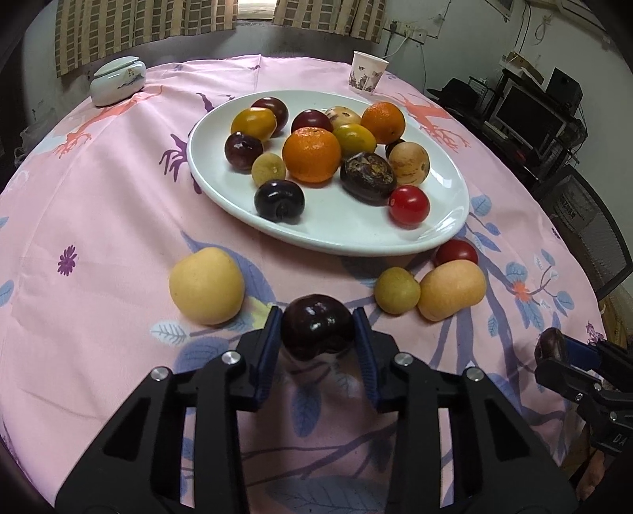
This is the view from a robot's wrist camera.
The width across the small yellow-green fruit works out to 3 cm.
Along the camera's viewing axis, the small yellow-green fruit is 13 cm out.
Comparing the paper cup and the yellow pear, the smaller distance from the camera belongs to the yellow pear.
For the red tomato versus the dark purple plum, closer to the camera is the dark purple plum.
